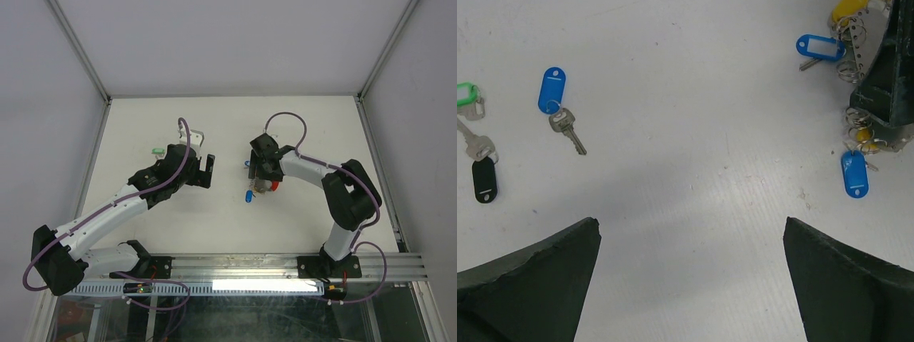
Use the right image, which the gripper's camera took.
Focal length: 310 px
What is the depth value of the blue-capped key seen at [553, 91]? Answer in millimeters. Somewhere near 312 millimeters.
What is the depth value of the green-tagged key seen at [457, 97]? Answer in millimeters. Somewhere near 307 millimeters.
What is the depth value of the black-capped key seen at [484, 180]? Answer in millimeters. Somewhere near 301 millimeters.
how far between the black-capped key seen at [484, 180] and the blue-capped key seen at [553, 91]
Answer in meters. roughly 0.110 meters
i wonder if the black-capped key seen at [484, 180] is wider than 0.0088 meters Yep.
